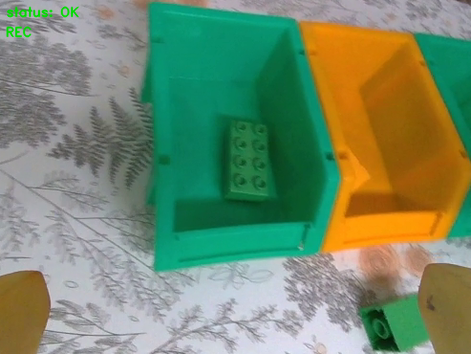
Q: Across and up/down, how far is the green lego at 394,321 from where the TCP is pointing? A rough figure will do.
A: Right 119 mm, down 155 mm.
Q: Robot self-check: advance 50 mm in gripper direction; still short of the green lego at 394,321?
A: Yes.
